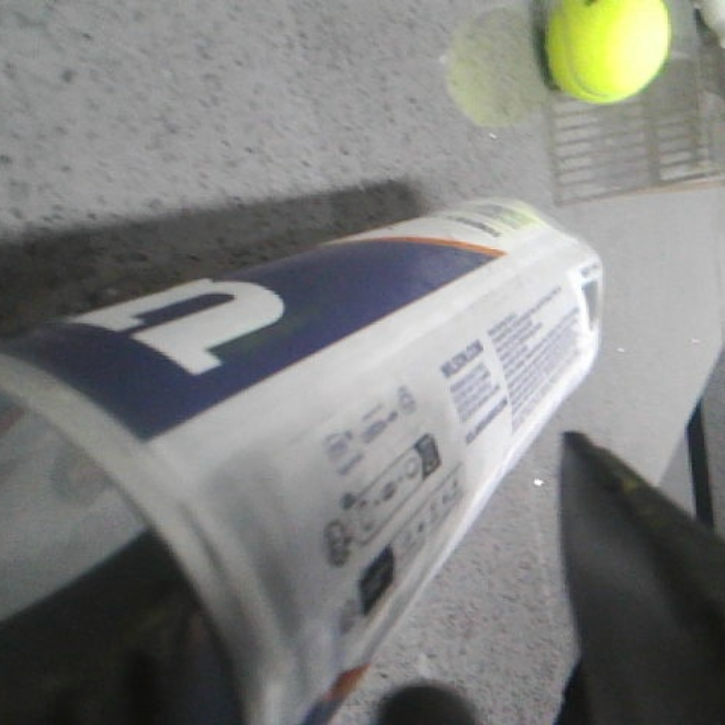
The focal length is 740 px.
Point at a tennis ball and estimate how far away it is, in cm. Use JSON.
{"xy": [607, 46], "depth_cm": 38.9}
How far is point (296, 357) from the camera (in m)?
0.11
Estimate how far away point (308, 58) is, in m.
0.23
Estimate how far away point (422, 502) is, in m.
0.12
